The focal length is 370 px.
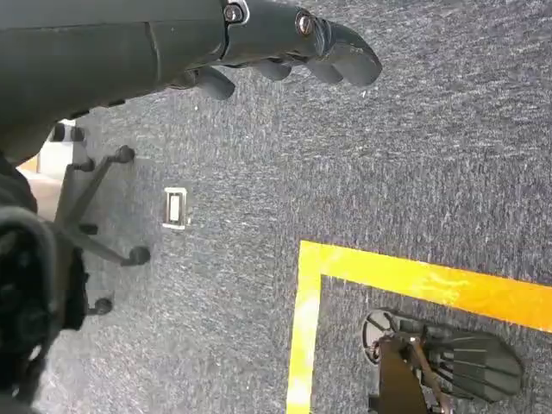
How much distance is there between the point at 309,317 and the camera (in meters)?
0.741

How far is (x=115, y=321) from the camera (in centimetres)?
129.7

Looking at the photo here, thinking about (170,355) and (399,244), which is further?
(170,355)

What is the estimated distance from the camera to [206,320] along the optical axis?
38.04 inches

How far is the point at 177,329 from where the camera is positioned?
3.455ft

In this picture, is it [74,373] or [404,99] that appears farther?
[74,373]

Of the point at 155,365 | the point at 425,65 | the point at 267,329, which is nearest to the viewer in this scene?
the point at 425,65

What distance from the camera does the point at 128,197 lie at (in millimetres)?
1222

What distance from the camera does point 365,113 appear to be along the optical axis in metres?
0.664

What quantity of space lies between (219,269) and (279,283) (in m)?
0.201

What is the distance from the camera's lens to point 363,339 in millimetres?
640

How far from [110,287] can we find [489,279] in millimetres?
1208

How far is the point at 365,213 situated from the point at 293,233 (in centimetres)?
17.3

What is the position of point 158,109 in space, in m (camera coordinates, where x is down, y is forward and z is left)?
(-0.292, 1.121, 0.354)

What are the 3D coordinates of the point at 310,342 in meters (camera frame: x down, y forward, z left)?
(0.273, 0.739, -0.070)

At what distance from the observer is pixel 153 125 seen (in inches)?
44.77

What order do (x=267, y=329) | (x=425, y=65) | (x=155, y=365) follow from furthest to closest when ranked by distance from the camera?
(x=155, y=365), (x=267, y=329), (x=425, y=65)

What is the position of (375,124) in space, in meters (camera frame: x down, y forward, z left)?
(-0.146, 0.651, -0.177)

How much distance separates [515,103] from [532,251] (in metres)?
0.208

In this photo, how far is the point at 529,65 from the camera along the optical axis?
49.5 cm

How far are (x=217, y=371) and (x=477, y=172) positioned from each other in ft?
2.489

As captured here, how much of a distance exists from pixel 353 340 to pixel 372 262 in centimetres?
15.1

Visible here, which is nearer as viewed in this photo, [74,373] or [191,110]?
[191,110]
